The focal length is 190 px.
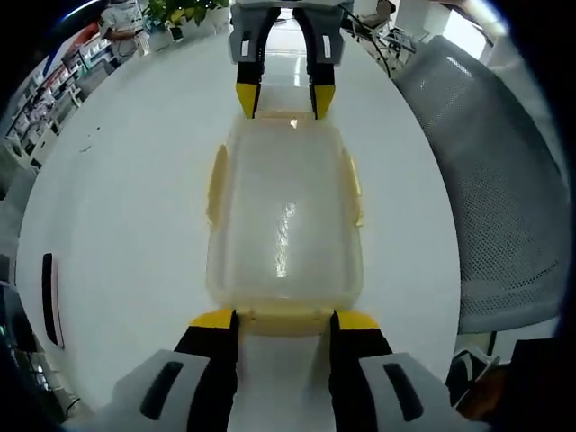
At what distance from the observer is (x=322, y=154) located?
0.552 ft

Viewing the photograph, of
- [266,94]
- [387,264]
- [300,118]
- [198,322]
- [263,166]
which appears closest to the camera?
[198,322]

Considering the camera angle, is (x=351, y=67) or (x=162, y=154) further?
(x=351, y=67)

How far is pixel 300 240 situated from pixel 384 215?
0.259ft

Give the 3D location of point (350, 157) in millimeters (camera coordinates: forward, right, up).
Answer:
(169, 63, 63)

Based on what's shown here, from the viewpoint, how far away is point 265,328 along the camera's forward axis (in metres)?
0.109

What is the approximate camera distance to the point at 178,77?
25.1 cm

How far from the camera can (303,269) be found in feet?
0.432

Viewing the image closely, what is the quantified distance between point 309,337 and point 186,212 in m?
0.139

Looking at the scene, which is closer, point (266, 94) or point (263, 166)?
point (263, 166)

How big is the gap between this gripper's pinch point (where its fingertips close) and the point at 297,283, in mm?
14

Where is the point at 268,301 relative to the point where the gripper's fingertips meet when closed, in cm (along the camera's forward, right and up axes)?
(-0.2, -0.9, -0.3)

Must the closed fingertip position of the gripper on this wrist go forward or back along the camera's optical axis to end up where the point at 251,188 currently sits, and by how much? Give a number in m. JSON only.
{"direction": "forward", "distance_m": 0.029}

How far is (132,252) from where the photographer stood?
5.32 inches

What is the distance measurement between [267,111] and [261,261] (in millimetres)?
167

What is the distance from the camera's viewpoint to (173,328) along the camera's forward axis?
0.115 metres

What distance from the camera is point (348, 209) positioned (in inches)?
5.83

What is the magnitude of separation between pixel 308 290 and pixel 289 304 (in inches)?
0.69

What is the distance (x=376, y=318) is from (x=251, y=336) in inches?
3.72

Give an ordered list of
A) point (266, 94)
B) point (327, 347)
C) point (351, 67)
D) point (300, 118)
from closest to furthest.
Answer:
point (327, 347) < point (300, 118) < point (266, 94) < point (351, 67)

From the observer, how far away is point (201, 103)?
206mm

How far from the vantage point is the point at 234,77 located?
0.231 meters

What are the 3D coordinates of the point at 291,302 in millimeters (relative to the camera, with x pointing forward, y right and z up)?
(120, 4, -54)

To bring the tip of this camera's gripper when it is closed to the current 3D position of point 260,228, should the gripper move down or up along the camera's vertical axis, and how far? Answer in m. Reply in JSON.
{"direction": "up", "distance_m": 0.046}

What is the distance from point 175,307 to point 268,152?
0.513 feet

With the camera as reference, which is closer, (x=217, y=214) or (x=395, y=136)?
(x=217, y=214)

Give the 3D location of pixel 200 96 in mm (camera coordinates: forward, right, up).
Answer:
(213, -124, 183)
